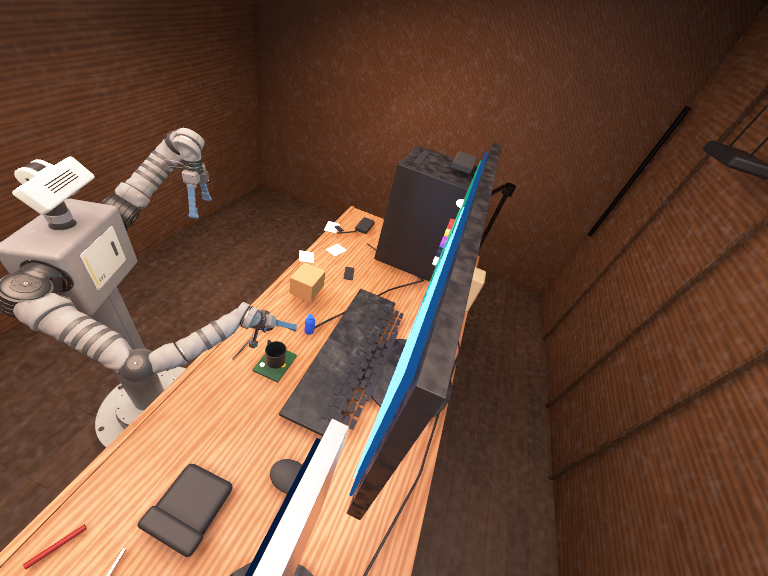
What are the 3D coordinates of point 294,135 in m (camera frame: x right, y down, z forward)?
(-0.967, -1.648, 3.493)

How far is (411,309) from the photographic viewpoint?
76.29 inches

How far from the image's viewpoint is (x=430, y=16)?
2526mm

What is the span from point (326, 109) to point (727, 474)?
367.2 cm

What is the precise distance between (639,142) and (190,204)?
3.17 meters

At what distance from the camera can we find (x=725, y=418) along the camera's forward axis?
1.25 m

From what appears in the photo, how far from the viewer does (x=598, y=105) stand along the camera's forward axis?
8.225 feet

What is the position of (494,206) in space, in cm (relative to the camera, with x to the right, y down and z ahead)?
(110.5, -81.5, 323.2)

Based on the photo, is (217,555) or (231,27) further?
(231,27)

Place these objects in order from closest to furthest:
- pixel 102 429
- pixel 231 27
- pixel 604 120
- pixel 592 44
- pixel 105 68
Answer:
pixel 102 429
pixel 105 68
pixel 592 44
pixel 604 120
pixel 231 27

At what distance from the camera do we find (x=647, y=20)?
216.4cm

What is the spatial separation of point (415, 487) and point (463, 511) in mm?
907

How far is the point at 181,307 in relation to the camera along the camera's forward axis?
247.4 centimetres

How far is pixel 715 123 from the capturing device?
1979 millimetres

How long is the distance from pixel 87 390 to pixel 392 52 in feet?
10.80

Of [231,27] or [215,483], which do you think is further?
[231,27]

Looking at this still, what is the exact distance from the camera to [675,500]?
4.300 feet

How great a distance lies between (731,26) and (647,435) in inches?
102.68

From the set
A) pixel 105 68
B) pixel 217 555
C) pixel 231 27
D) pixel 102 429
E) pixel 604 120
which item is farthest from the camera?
pixel 231 27

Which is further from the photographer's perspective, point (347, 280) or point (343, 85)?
point (343, 85)

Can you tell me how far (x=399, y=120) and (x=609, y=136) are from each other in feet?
5.79

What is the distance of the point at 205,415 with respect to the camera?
1.26 metres

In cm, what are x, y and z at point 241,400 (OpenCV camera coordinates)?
(-58.7, 46.4, 133.2)
